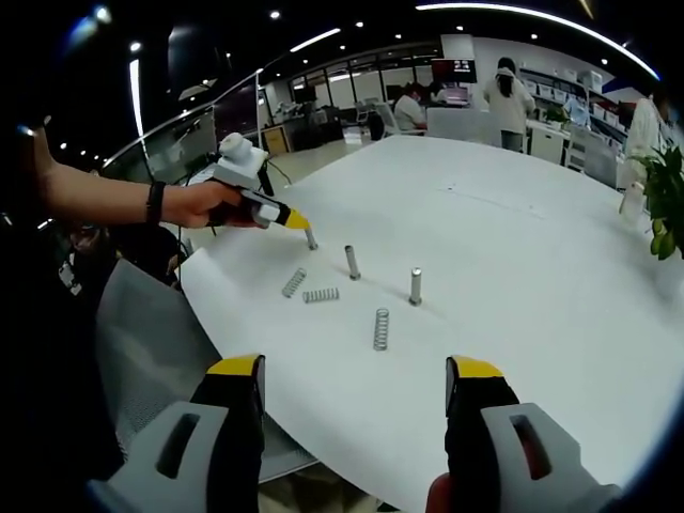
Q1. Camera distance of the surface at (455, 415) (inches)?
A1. 2.7

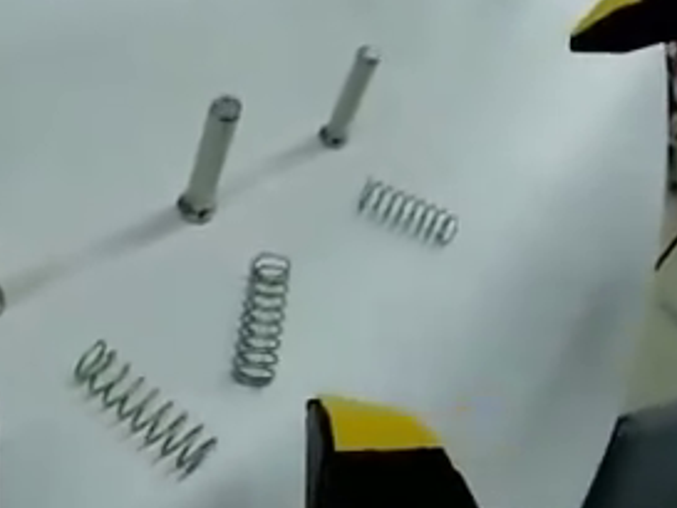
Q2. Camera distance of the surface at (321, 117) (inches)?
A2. 11.8

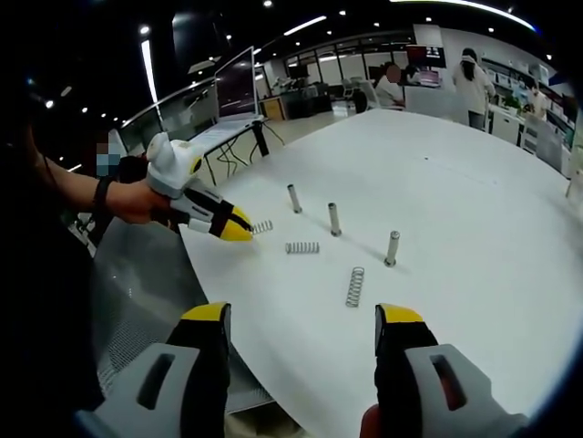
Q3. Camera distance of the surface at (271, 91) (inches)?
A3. 187.7

